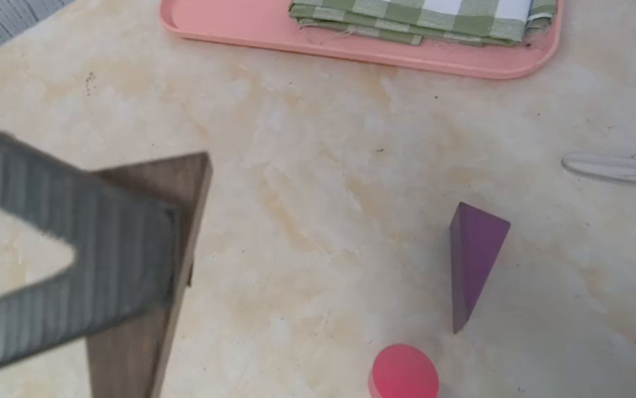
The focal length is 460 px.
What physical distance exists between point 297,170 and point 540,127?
155 millimetres

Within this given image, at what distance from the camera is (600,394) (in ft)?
0.93

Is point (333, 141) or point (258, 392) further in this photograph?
point (333, 141)

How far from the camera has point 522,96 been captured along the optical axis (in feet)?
1.19

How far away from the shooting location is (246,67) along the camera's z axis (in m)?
0.39

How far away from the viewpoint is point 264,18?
0.41 meters

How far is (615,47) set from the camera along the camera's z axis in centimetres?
37.6

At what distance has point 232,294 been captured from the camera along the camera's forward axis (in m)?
0.30

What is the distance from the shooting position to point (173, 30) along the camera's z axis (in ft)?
1.30

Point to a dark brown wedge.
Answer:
(125,383)

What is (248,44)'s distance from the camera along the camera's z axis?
390 mm

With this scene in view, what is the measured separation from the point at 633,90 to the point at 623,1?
7.3 cm

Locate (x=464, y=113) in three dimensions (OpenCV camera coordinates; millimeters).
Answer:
(93, -55, 357)

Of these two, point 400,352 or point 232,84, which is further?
point 232,84

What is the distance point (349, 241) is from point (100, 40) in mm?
300

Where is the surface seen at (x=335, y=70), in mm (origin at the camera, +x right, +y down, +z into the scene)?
(9, -95, 380)

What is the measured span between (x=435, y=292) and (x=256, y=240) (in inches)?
4.32
